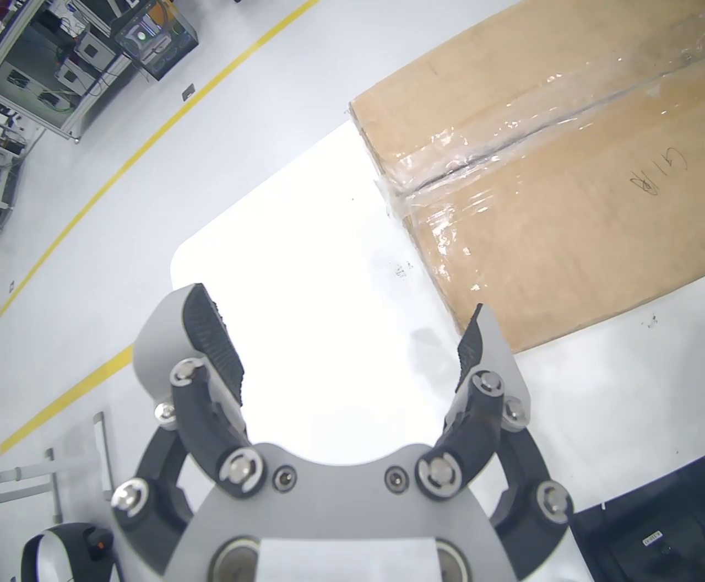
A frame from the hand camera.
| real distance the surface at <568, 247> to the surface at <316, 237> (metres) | 0.33 |
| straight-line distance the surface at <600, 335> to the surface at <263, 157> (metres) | 1.52 |
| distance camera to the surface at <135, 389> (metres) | 1.36 |
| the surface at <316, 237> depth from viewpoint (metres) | 0.42 |
